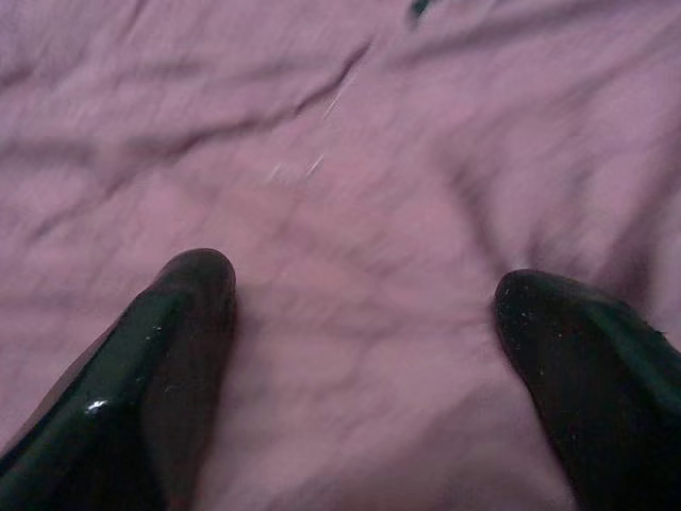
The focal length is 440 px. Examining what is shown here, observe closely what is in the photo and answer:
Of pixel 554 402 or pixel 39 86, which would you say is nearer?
pixel 554 402

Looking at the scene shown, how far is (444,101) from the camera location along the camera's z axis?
0.134 metres

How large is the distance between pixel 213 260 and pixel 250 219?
0.034 metres

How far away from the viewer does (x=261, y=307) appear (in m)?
0.106

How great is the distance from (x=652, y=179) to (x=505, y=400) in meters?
0.067

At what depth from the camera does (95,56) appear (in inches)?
6.52

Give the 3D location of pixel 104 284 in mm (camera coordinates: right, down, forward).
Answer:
(-60, 8, 109)

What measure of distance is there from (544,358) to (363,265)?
48 millimetres

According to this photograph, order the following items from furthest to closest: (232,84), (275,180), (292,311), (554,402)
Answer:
(232,84) → (275,180) → (292,311) → (554,402)

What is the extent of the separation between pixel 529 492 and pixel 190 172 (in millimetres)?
117

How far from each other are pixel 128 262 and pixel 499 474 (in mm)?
100

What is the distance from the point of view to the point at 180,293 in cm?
7.2

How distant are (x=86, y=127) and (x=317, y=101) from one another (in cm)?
7.6

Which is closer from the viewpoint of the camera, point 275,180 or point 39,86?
point 275,180

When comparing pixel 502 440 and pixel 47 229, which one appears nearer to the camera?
pixel 502 440

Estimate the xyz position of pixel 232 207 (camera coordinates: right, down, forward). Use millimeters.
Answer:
(-31, -13, 123)

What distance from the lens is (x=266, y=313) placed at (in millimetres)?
105

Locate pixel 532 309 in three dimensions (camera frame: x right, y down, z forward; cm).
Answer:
(3.7, 1.1, 8.4)

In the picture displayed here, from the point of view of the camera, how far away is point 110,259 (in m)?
0.114

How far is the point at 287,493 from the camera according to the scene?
0.079 meters

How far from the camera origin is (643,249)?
98mm

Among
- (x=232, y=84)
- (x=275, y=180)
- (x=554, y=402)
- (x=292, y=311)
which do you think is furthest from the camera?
(x=232, y=84)

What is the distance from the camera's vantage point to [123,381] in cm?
5.7
